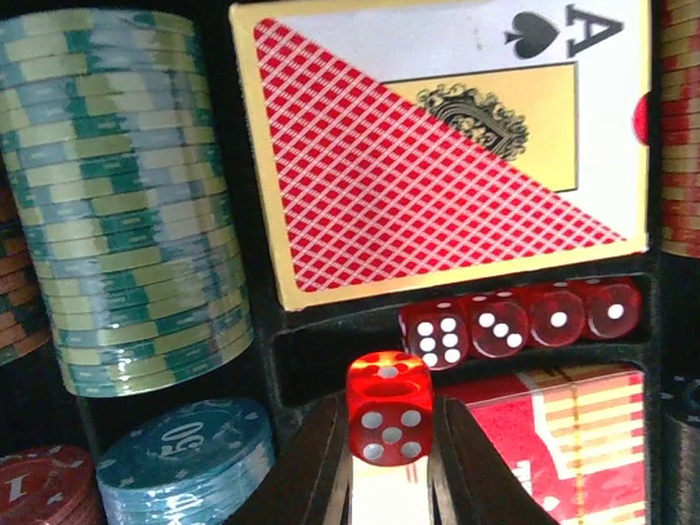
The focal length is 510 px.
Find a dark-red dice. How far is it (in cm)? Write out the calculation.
Position in the image: (388, 395)
Opposite edges: (389, 351), (389, 466)
Span in the image = 466 - 351 = 115 px
Real span ≈ 2.2 cm
Depth = focal length × real span / span in the image = 510 × 2.2 / 115 = 9.8 cm
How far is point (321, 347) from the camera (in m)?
0.134
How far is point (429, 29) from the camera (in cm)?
10.3
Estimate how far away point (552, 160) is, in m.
0.115
